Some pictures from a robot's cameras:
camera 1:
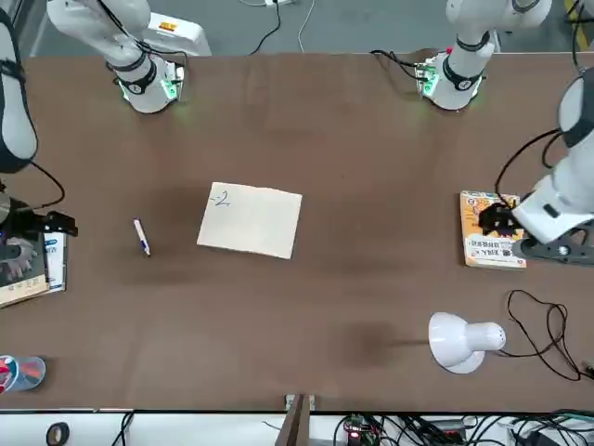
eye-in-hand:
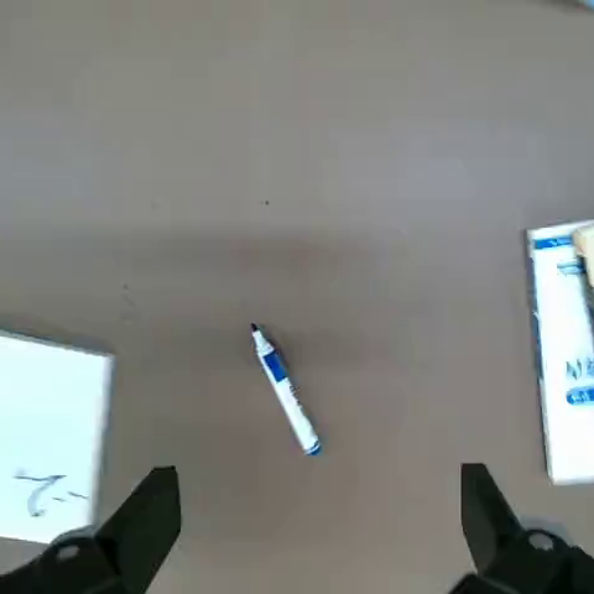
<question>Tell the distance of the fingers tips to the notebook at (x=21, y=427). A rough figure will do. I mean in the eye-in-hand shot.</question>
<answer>It's 0.44 m.</answer>
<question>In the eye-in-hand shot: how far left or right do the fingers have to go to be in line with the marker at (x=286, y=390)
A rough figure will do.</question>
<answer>Roughly 0.05 m to the left.</answer>
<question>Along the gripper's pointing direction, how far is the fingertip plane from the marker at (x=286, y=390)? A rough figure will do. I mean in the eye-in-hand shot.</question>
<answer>Roughly 0.28 m.</answer>
